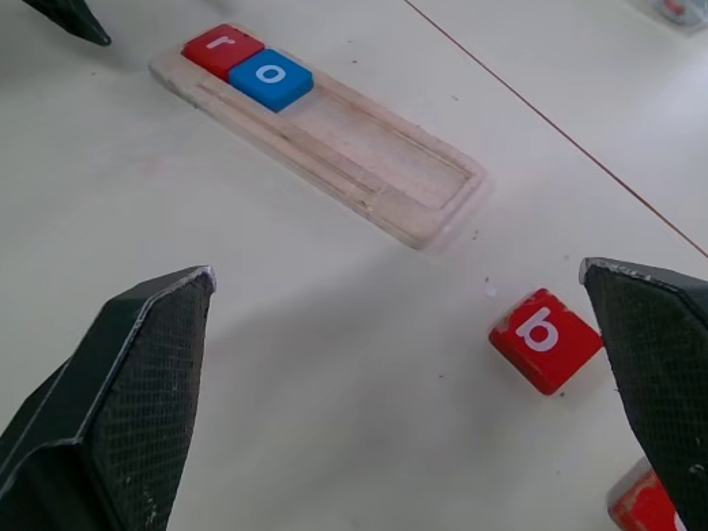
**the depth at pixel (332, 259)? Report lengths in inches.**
9 inches.

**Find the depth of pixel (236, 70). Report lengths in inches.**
10 inches.

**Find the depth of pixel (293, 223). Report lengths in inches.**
9 inches.

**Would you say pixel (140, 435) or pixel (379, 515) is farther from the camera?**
Pixel (379, 515).

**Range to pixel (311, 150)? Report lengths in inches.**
10 inches.

